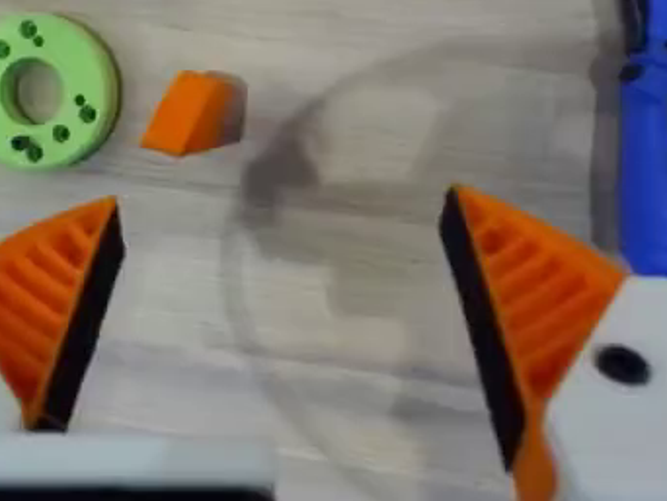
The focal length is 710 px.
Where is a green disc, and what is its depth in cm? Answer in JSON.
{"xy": [24, 39], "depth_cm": 39.8}
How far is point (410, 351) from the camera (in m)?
0.405
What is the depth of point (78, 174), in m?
0.420
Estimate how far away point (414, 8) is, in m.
0.393
